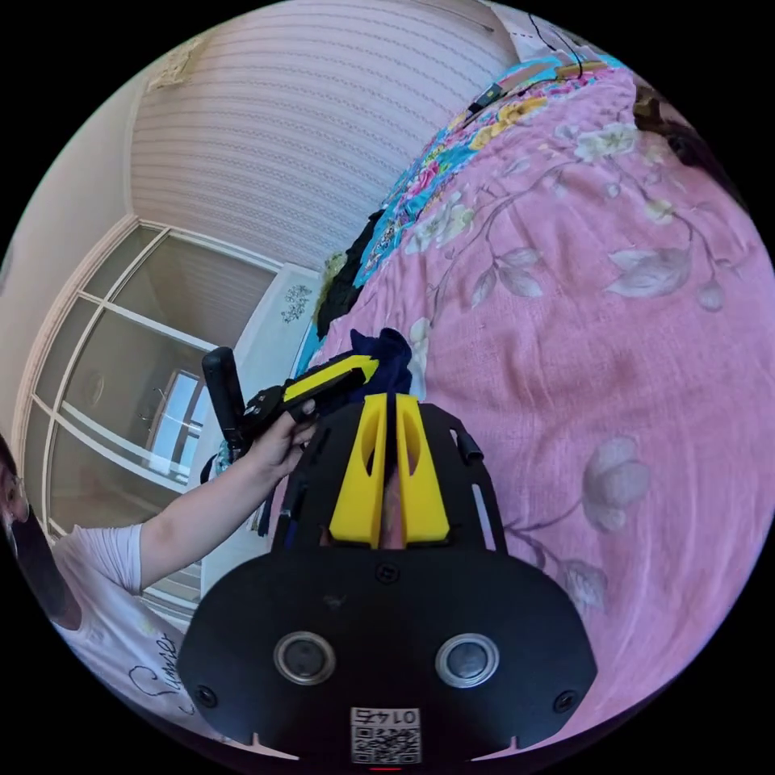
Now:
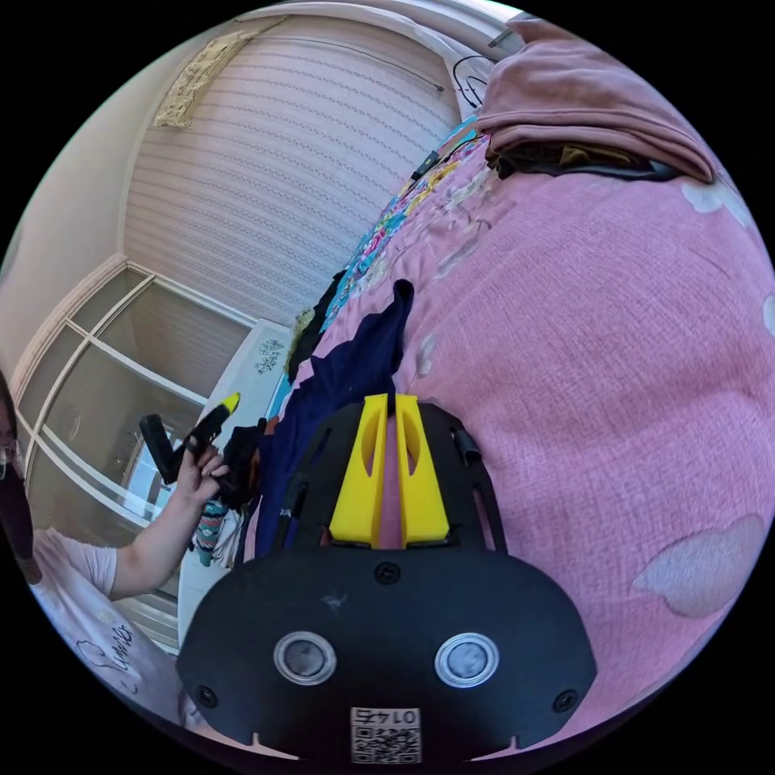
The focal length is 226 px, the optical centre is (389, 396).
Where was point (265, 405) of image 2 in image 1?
[291, 358]
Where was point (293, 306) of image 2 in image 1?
[322, 249]
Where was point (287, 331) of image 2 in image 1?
[316, 276]
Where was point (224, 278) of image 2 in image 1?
[244, 223]
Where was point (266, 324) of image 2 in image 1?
[292, 269]
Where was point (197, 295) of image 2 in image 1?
[216, 242]
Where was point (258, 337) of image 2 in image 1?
[284, 282]
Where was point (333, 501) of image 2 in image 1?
on the gripper
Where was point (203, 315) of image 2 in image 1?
[225, 262]
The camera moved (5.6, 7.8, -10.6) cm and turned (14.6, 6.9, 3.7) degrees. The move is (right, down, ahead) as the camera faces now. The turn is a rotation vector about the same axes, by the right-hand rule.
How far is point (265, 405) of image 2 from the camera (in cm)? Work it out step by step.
Match in image 1: (291, 358)
Lens distortion: too large to triangulate
Depth by eye ≈ 157.3 cm
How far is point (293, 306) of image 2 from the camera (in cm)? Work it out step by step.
Match in image 1: (322, 249)
Lens distortion: too large to triangulate
Depth by eye ≈ 189.7 cm
